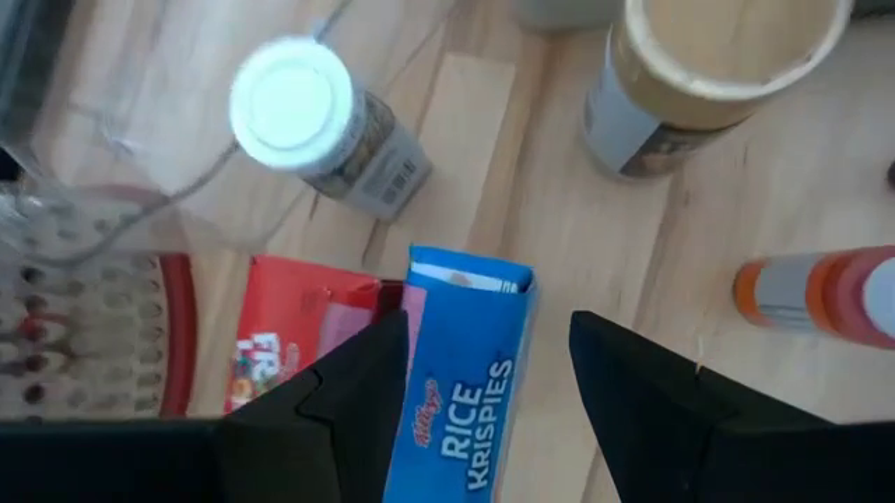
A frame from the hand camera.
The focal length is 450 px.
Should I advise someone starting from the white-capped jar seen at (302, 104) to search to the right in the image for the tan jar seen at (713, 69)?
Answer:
Yes.
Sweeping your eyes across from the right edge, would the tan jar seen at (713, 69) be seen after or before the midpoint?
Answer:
Before.
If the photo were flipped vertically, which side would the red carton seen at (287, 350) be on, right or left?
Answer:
Left.
